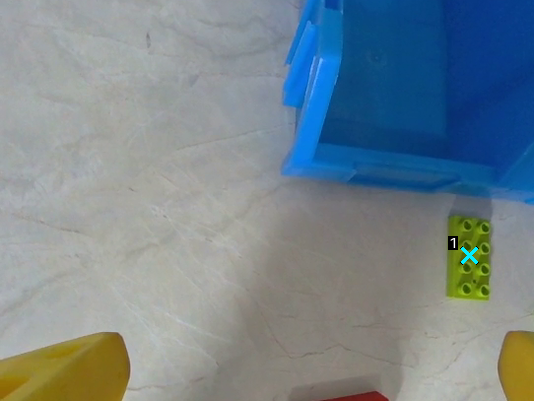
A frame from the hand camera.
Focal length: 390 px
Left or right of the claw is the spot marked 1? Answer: Right
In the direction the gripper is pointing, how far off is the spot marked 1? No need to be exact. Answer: Approx. 18 cm
